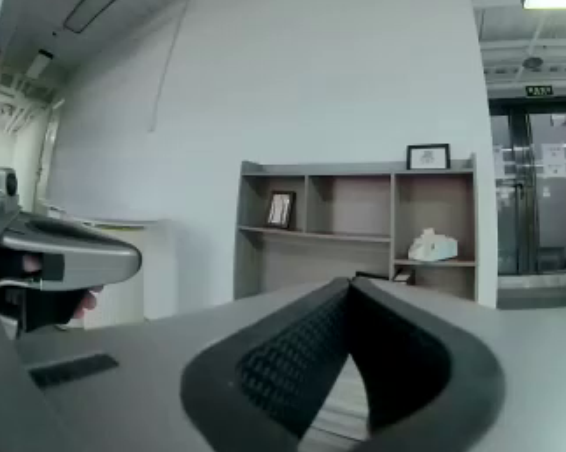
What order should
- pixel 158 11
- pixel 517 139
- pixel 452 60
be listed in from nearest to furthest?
pixel 452 60
pixel 158 11
pixel 517 139

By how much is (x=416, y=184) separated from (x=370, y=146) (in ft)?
0.746

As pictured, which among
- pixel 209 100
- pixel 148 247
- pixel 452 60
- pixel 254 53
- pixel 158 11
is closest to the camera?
pixel 452 60

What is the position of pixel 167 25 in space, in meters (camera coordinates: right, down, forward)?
(-1.080, -1.575, 1.817)

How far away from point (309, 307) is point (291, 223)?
1016 mm

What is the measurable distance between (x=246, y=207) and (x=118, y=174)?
146.7cm

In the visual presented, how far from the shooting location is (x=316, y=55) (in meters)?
1.034

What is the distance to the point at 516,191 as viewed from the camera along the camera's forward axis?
2432 mm

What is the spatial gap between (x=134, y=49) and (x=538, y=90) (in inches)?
167.66

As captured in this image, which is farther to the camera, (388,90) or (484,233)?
(388,90)

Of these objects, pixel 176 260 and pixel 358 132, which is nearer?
pixel 358 132

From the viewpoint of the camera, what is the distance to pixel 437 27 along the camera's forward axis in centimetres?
72.3

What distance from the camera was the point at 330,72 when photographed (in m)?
0.997

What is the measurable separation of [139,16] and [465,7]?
2.970 meters

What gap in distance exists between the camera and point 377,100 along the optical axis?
0.888m

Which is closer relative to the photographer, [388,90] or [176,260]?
[388,90]

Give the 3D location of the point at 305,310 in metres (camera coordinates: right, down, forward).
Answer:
(0.007, 0.028, 0.091)

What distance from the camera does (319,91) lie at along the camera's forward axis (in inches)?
40.44

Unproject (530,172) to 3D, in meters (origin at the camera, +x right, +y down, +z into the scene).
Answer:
(2.982, -0.483, 2.305)

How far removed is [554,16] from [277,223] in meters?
2.777

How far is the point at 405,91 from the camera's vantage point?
82.3 centimetres

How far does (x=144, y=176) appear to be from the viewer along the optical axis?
5.783 feet

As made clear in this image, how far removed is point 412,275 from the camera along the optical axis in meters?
0.820
